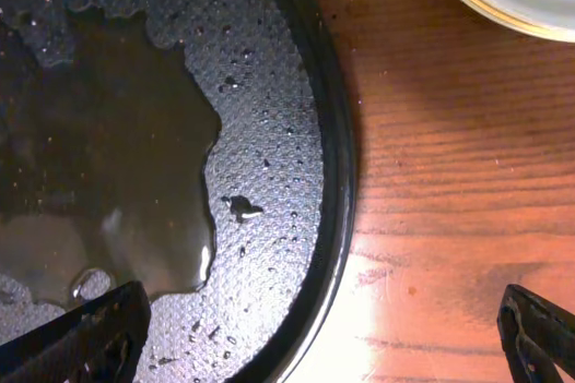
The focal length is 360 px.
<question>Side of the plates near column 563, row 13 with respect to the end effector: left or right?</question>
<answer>Right</answer>
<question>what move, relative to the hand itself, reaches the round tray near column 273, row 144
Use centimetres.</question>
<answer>Left: 2.4 cm / up: 1.5 cm / forward: 10.2 cm</answer>
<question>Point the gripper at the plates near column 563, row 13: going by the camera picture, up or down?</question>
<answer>Up</answer>
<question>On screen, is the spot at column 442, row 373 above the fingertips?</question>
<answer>No</answer>
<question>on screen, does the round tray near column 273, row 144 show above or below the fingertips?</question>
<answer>Above</answer>
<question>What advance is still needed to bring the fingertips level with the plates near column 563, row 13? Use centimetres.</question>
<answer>Roughly 8.3 cm</answer>
